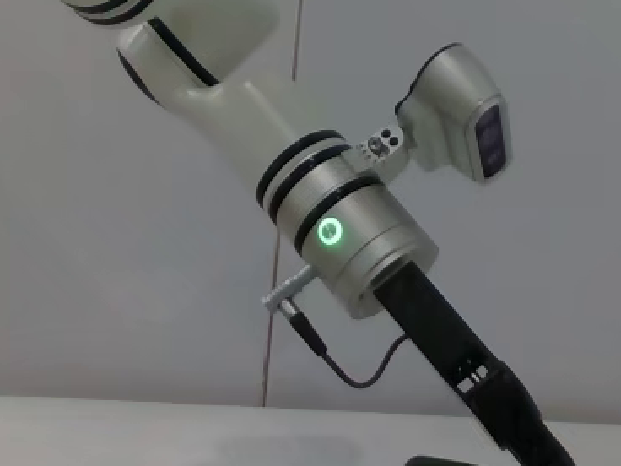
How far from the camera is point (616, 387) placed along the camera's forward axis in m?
0.880

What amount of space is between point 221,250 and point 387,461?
0.207 metres

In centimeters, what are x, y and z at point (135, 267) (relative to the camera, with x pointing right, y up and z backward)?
(-13.4, -2.7, -78.9)

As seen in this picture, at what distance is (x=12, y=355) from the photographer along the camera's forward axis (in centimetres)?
78.1

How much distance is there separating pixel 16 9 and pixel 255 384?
33.3 cm

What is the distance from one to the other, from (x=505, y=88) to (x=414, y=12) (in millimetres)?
95

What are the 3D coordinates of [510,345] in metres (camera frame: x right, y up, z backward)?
(0.169, -0.095, -0.852)

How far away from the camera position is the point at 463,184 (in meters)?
0.815

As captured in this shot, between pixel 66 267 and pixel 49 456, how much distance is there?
161mm

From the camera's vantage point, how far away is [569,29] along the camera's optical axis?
80.7cm

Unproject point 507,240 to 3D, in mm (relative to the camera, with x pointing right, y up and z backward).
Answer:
(161, -6, -833)

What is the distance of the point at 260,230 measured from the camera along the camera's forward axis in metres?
0.801

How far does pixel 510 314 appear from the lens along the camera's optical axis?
0.847 m

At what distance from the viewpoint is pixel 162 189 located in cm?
78.1

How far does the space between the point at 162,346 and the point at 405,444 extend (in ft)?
0.673

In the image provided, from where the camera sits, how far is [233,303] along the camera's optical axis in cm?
80.8

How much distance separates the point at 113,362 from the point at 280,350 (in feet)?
0.432

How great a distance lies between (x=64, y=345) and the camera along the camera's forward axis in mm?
789
